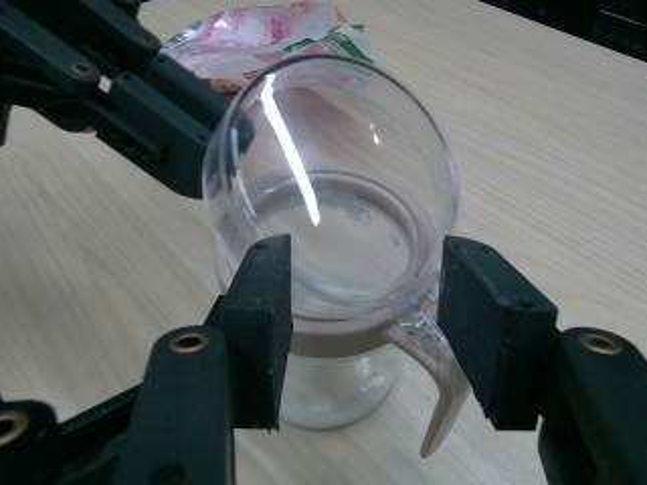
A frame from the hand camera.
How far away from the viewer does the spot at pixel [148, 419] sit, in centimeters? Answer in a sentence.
The spot at pixel [148, 419] lies at roughly 5.4 centimeters from the camera.
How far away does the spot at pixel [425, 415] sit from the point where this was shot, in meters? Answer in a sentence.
Looking through the camera, the spot at pixel [425, 415] is about 0.208 meters away.
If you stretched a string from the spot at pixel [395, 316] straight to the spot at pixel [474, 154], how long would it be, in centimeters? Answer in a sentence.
A string stretched from the spot at pixel [395, 316] to the spot at pixel [474, 154] would measure 25.0 centimeters.
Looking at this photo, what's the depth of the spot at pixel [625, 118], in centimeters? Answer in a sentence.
Measured from the camera, the spot at pixel [625, 118] is 37.8 centimeters away.
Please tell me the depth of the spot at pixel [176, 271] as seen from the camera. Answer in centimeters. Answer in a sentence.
Looking through the camera, the spot at pixel [176, 271] is about 25.8 centimeters away.
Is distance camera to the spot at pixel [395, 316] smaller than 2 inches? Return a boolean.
False
